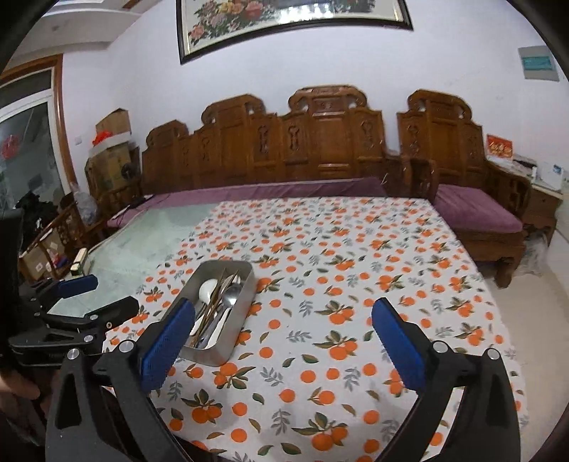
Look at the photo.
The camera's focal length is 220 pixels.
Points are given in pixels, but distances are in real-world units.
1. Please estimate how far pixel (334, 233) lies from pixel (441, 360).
528 millimetres.
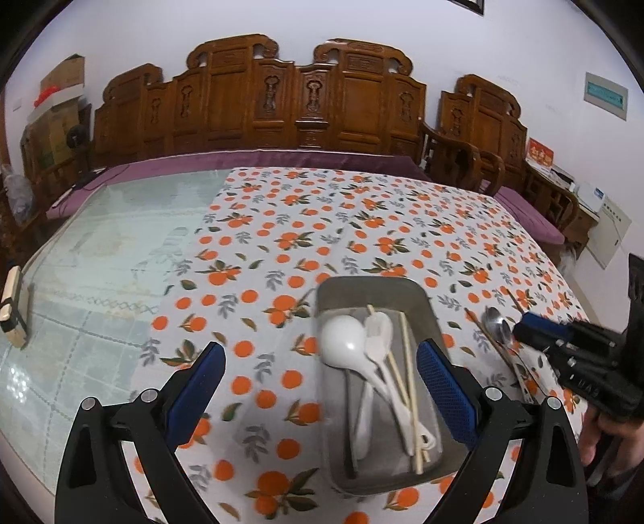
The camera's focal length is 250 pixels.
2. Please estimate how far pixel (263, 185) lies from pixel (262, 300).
341 millimetres.
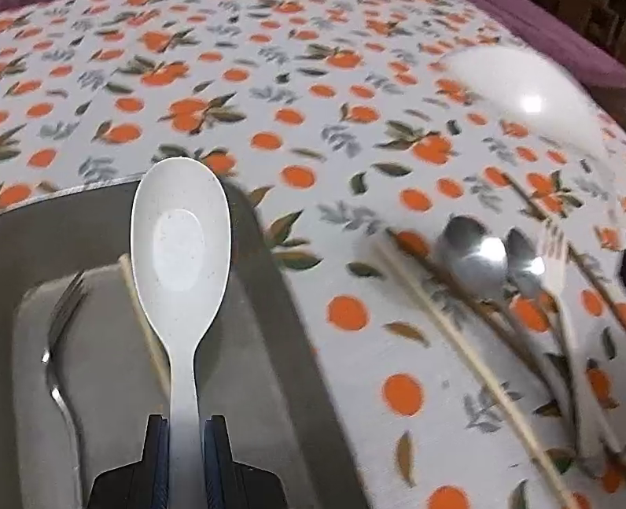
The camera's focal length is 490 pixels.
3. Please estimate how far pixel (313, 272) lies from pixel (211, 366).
76 millimetres.
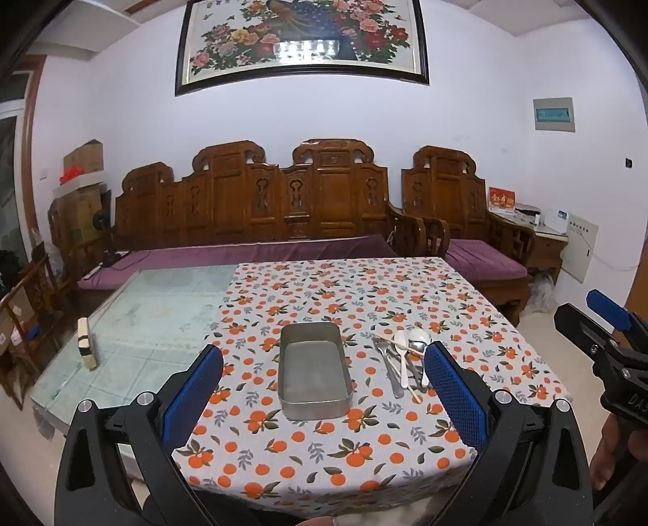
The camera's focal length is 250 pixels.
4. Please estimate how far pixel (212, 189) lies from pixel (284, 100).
769 millimetres.
